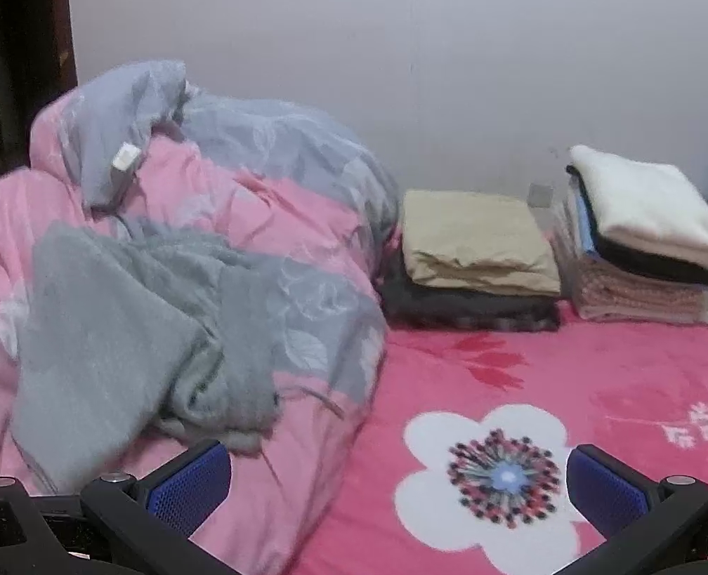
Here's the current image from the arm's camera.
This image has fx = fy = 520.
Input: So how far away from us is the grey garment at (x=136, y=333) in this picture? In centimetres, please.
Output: 45.5 centimetres
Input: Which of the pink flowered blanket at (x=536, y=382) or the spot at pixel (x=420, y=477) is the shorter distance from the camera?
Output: the spot at pixel (x=420, y=477)
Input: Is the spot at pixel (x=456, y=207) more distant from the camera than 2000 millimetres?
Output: no
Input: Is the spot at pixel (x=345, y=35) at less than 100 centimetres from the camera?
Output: no
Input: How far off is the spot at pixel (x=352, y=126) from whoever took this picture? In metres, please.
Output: 1.661 metres
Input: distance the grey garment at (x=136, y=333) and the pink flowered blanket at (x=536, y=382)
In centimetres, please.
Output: 50.2 centimetres
